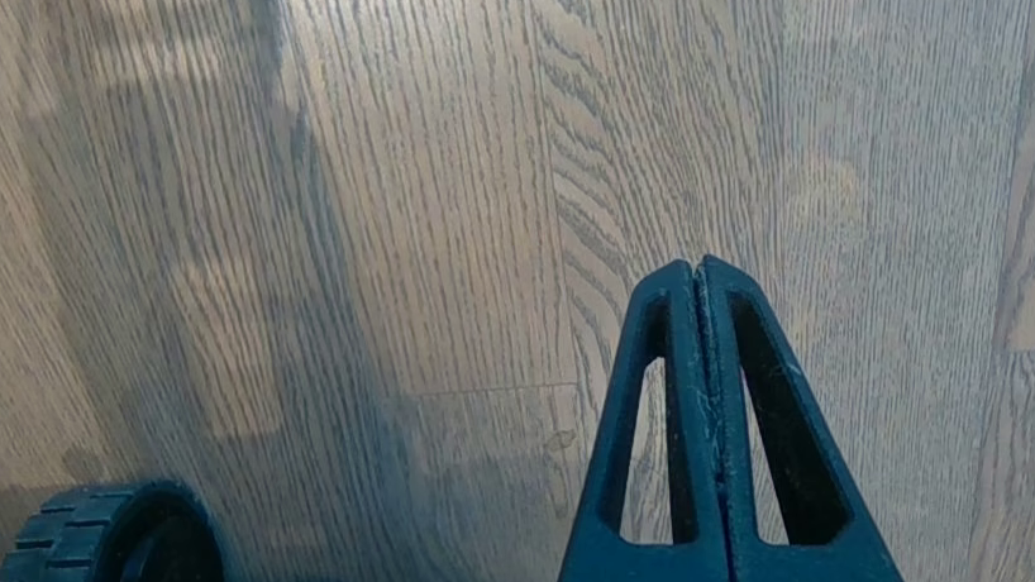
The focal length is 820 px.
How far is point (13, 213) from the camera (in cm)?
46.0
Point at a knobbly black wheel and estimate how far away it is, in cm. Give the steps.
Pixel: (111, 564)
Edges: (2, 564), (221, 567)
Apparent span = sqrt((221 - 2)**2 + (567 - 564)**2) = 219 px
Real span ~ 12.9 cm
Distance = focal length * real span / apparent span = 820 * 12.9 / 219 = 48.3 cm
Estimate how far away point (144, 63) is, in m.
0.426
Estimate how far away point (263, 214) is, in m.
0.459
